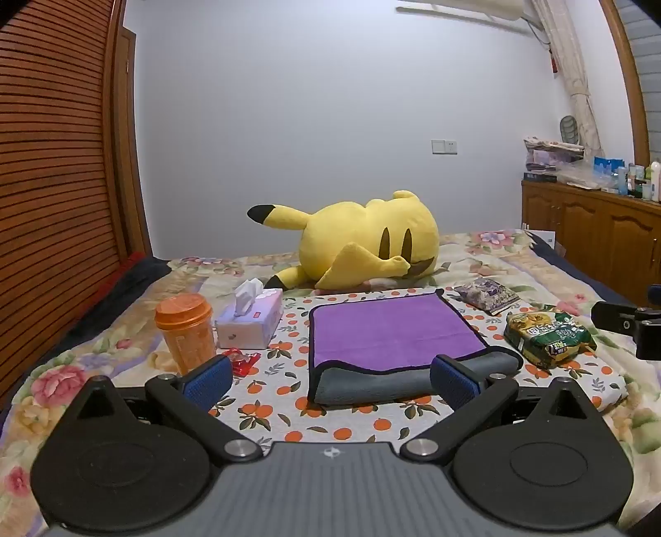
1. How far away does the purple towel @ [392, 328] sit from the point where this was shot? A rough figure will do.
approx. 0.55 m
2. Which of the green snack bag @ [545, 336] and the purple packet @ [487, 295] is at the front, depth-wise?
the green snack bag
3. Let me check the distance from the green snack bag @ [545, 336] to the orange cup @ [186, 330]. A rough figure will do.
approx. 0.52 m
4. How far away does the red wrapper @ [242, 361] sit from the point where this was shot? A rough figure will do.
approx. 0.46 m
5. Distance between the purple towel @ [392, 328] and the tissue box @ [249, 320] please
A rough figure will do.
approx. 0.25 m
6. Roughly how far is the red wrapper @ [242, 361] from the purple packet @ [487, 295] in the actual scene? A rough figure will do.
approx. 0.49 m
7. Which one is more in the foreground, the orange cup @ [186, 330] or the tissue box @ [249, 320]?
the orange cup
